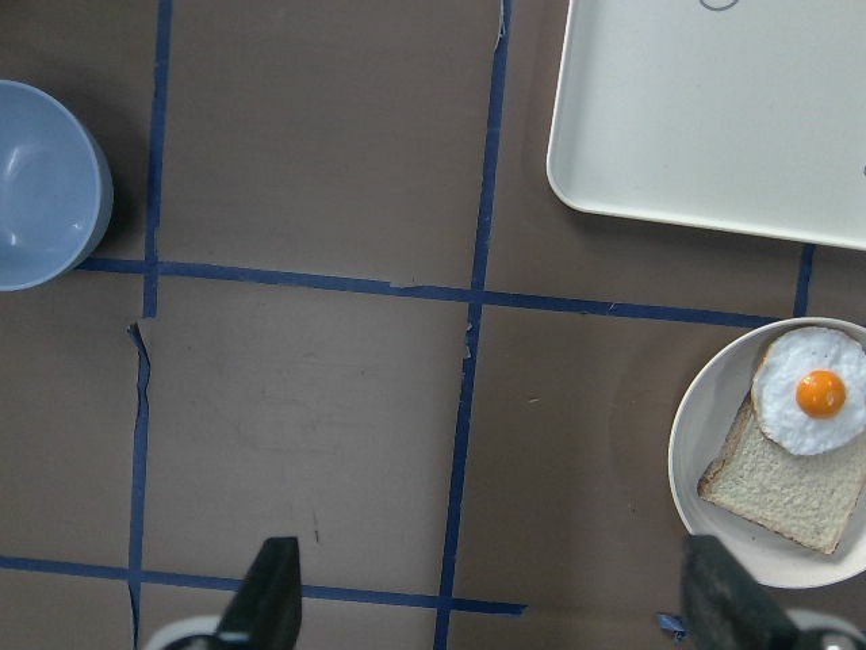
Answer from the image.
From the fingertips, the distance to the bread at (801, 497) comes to 398 mm.
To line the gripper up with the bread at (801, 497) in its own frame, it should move 253 mm right and 100 mm down.
